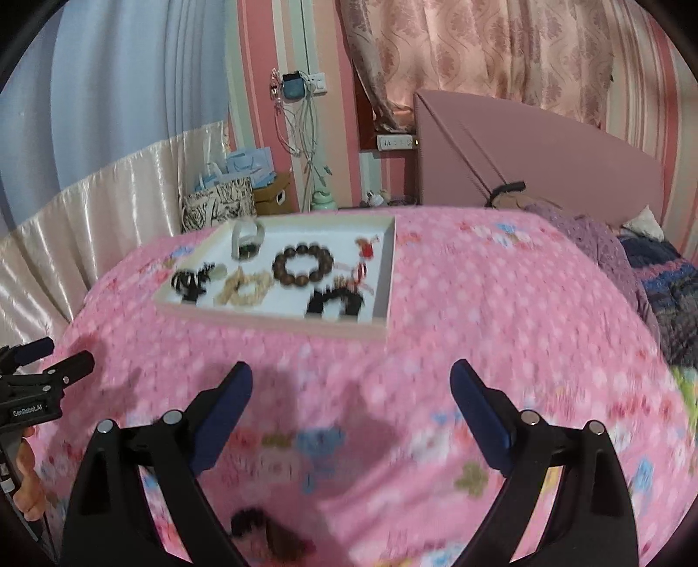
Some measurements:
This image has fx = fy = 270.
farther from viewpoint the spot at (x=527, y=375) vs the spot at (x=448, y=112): The spot at (x=448, y=112)
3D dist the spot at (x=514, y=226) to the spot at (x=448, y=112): 673 millimetres
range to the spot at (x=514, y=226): 444 millimetres
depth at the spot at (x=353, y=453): 183 millimetres
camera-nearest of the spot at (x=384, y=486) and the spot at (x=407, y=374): The spot at (x=384, y=486)
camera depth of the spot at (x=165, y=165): 532 millimetres
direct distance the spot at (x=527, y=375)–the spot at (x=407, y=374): 124 millimetres
